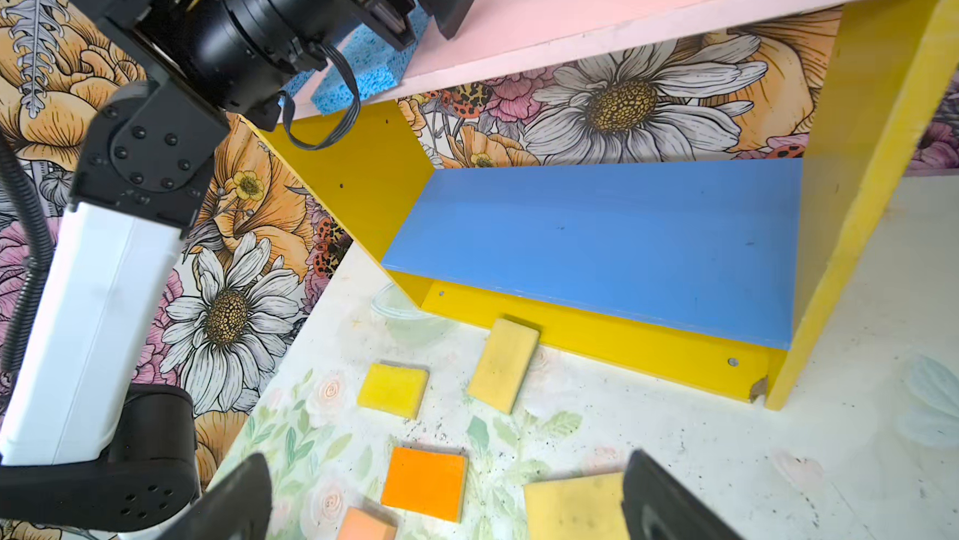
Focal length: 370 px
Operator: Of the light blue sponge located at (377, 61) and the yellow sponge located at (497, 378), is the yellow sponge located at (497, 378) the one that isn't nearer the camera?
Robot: Yes.
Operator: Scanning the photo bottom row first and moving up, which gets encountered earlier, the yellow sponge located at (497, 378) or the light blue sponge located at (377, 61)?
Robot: The yellow sponge.
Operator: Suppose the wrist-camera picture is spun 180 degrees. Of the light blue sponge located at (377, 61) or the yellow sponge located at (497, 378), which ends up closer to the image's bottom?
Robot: The light blue sponge.
